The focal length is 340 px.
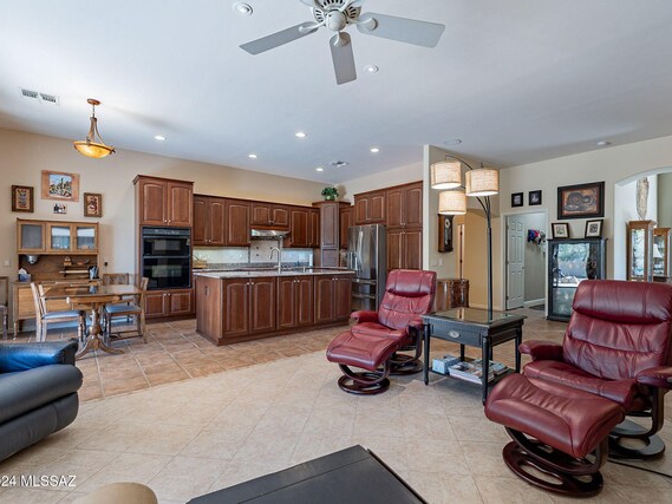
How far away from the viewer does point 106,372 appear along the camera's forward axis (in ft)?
11.7

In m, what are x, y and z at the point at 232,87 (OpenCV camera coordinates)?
(-1.13, -1.80, 3.79)

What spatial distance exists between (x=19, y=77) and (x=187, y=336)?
11.5ft

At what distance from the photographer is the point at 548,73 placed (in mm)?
3286

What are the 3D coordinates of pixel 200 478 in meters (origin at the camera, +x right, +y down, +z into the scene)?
(-0.74, 1.24, 1.91)

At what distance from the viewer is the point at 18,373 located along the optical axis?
225 cm

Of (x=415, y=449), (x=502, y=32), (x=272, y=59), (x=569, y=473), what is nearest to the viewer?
(x=569, y=473)

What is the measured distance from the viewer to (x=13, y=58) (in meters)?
3.33

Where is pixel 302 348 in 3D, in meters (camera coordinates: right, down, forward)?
(-0.41, 1.24, 4.39)

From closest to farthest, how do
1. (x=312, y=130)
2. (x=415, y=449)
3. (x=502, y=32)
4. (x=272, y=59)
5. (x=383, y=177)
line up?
(x=415, y=449)
(x=502, y=32)
(x=272, y=59)
(x=312, y=130)
(x=383, y=177)

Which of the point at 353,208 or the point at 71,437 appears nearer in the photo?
the point at 71,437

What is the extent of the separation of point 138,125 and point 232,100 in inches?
70.6

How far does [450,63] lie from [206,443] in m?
3.70

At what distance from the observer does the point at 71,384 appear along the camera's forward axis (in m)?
2.34

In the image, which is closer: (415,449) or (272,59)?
(415,449)

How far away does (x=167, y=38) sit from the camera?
2.93 metres

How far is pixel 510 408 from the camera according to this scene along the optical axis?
1.85m

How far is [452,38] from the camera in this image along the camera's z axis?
281 cm

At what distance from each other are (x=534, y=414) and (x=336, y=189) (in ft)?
23.4

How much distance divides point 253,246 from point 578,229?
21.2 feet

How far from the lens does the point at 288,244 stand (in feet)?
26.2

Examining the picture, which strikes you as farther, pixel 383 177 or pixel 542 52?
pixel 383 177

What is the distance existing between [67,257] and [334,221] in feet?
16.4
